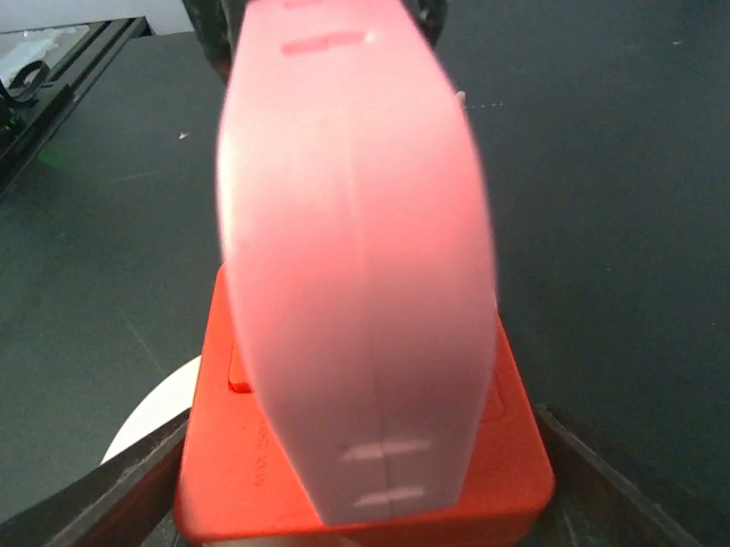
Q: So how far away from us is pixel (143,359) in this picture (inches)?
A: 7.7 inches
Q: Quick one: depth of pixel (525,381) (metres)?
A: 0.171 metres
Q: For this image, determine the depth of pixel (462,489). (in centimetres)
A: 6.5 centimetres
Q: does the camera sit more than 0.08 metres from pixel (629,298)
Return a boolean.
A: True
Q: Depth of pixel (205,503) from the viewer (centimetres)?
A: 6.7 centimetres
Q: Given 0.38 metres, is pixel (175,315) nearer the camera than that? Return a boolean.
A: True
